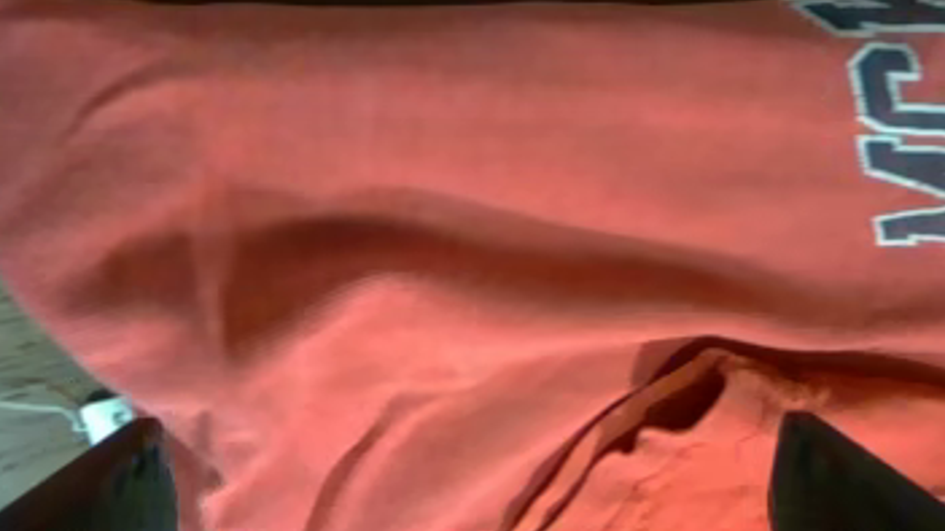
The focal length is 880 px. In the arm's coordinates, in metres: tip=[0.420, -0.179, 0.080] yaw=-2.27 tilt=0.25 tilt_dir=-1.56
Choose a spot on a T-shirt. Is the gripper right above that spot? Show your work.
T-shirt: at (467, 249)
Where the gripper would land: (410, 244)
Error right in the image: about 0.011 m
Error up in the image: about -0.002 m
Image right, in the arm's axes = (cos(yaw), sin(yaw)) = (cos(-2.27), sin(-2.27)) = (-0.644, -0.765)
Image up, in the arm's axes = (-sin(yaw), cos(yaw)) = (0.765, -0.644)
Move = error right * image right + error up * image up = 0.011 * (-0.644, -0.765) + (-0.002) * (0.765, -0.644) = (-0.009, -0.007) m
New position = tip + move = (0.420, -0.179) + (-0.009, -0.007) = (0.411, -0.186) m
Distance to move = sqrt((-0.009)^2 + (-0.007)^2) = 0.011 m
Lined up (within 0.02 m)? 0.011 < 0.02, so yes
